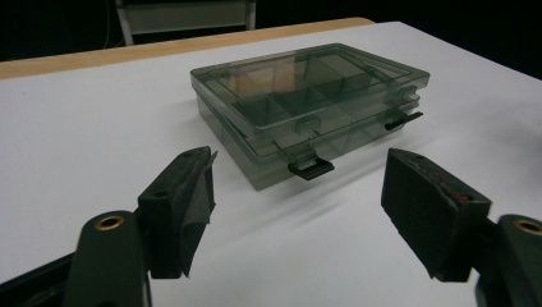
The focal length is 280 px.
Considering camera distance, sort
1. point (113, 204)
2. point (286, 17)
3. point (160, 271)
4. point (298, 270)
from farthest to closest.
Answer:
point (286, 17)
point (113, 204)
point (298, 270)
point (160, 271)

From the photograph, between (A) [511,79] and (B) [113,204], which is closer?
(B) [113,204]

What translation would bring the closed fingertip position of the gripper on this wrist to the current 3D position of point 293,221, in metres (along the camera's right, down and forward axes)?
(0.007, 0.044, 0.099)

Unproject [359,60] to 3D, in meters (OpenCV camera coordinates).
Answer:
(0.105, -0.110, 0.328)

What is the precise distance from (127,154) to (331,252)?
192mm

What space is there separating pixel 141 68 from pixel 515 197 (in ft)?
1.42

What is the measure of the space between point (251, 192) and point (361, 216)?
90 millimetres

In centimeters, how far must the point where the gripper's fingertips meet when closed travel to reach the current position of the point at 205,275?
10.8

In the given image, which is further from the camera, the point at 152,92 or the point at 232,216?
the point at 152,92

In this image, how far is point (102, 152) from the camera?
0.806 ft

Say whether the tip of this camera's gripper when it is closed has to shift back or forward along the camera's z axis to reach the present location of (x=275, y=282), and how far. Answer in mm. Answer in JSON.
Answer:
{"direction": "forward", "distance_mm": 64}

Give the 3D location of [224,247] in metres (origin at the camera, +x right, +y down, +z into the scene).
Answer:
(-0.033, 0.065, 0.191)

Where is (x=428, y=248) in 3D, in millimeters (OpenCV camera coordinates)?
(44, 26, 76)

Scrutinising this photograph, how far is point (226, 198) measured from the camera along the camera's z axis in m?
0.22

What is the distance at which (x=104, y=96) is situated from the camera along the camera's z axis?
0.31 meters

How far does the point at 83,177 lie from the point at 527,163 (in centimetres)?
42.6

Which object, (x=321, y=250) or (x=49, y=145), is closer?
(x=321, y=250)

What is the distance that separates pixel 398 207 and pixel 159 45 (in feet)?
1.58

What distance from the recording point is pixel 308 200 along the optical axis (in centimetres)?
22.8

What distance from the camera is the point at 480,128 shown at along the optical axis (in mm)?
330

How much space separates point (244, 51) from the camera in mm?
426

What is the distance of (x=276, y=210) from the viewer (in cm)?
21.8

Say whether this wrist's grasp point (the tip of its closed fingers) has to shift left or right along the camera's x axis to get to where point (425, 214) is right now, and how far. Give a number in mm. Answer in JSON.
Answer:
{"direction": "right", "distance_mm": 34}

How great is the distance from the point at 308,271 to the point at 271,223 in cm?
4.4

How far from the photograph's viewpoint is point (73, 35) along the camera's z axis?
1478mm

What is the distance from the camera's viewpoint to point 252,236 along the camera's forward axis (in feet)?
0.66

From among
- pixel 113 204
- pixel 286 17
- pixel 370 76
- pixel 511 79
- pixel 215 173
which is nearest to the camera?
pixel 113 204
